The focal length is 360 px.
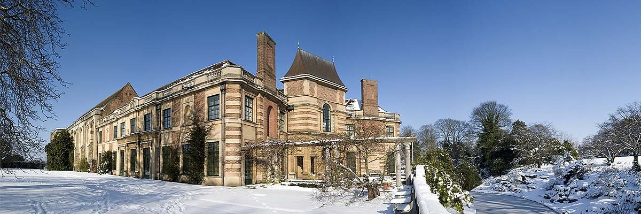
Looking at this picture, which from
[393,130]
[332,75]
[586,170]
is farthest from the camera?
[393,130]

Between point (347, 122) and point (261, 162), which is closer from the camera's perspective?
point (261, 162)

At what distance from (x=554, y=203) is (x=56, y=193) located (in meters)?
25.3

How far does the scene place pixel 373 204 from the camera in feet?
38.6

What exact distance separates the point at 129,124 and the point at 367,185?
23.1m

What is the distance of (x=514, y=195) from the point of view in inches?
1075

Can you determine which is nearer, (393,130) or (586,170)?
(586,170)

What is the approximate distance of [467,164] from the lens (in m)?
31.4

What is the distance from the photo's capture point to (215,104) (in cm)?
1967

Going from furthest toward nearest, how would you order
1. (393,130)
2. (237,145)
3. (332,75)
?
(393,130), (332,75), (237,145)

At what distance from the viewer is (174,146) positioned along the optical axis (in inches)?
858

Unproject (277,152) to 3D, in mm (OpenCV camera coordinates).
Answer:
(-2372, 2490, 19734)

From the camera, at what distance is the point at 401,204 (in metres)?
10.2

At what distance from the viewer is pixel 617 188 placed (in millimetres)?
18141

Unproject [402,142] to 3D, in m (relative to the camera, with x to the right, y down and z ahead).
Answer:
(4.05, 1.73, 17.66)

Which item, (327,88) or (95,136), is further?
(95,136)

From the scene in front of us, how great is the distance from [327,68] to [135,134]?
606 inches

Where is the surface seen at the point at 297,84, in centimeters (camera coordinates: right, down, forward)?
(-169, -169, 2670)

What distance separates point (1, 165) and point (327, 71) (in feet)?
76.5

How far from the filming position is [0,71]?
22.7ft

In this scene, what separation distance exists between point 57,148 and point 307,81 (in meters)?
33.6

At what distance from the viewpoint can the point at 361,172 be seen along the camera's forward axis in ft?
86.5

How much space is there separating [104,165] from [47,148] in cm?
1859
